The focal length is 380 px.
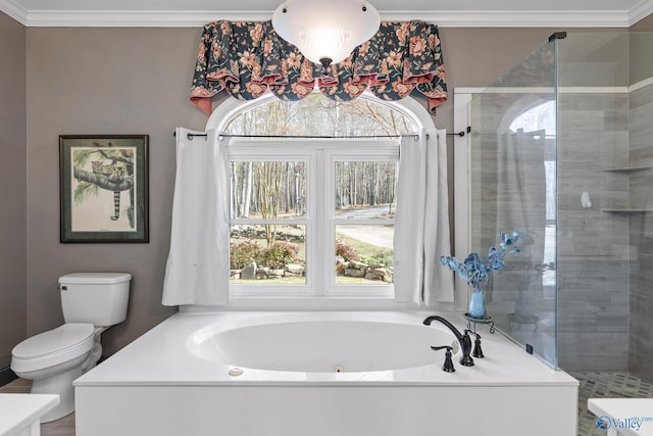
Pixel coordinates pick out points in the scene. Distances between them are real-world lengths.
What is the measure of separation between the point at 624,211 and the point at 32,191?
154 inches

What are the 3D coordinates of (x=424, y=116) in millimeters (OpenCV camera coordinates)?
(684, -702, 2637)

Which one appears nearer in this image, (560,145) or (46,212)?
(560,145)

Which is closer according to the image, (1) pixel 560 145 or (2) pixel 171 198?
(1) pixel 560 145

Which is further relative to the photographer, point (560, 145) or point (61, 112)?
point (61, 112)

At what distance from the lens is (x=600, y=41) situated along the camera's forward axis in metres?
2.13

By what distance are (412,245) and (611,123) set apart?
4.59ft

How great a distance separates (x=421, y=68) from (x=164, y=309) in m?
2.42

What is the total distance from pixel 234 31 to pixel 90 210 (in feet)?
5.23

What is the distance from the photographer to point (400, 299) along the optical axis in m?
2.62

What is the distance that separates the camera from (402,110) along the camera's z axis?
2703mm

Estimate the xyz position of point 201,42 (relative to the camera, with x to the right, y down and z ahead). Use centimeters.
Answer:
(-84, -118, 256)

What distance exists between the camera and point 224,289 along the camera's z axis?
2594 mm

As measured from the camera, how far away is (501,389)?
1.65 meters

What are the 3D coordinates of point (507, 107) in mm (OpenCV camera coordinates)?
(1057, -643, 2215)

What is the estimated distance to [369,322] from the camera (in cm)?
246

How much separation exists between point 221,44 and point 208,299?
1.72 metres

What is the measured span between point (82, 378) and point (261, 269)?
4.40 ft

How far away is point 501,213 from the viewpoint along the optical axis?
228 centimetres

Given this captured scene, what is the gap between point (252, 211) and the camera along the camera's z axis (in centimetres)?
278

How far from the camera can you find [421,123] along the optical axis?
104 inches
